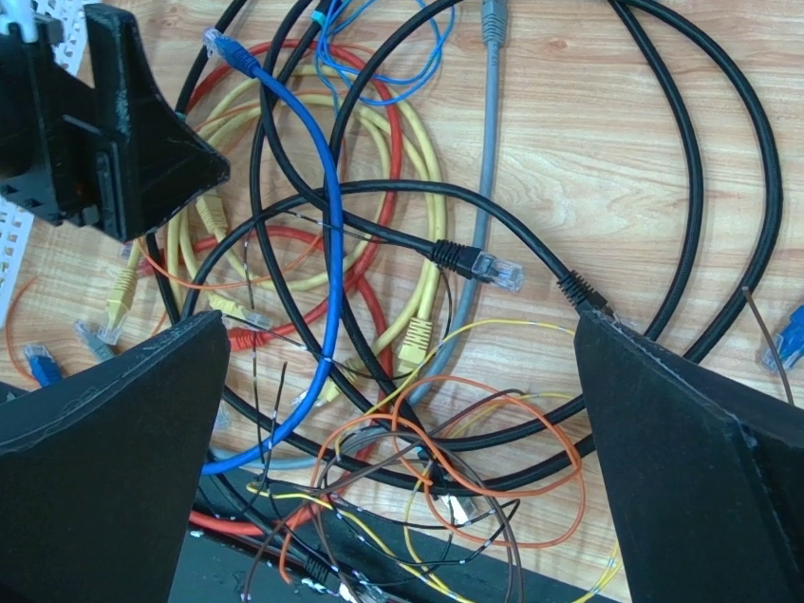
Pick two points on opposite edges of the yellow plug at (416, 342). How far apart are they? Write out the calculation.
True span: about 3.1 cm
Edge pixels: (403, 376), (426, 320)
Span in the image = sqrt((426 - 403)^2 + (376 - 320)^2) = 61 px
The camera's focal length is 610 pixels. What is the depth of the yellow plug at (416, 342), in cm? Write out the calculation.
Distance from the camera = focal length * true span / span in the image = 610 * 3.1 / 61 = 31.0 cm
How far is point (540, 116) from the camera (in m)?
0.32
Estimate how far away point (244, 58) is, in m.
0.35
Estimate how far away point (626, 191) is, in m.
0.30
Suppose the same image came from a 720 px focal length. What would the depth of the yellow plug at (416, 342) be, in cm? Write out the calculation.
Distance from the camera = focal length * true span / span in the image = 720 * 3.1 / 61 = 36.6 cm
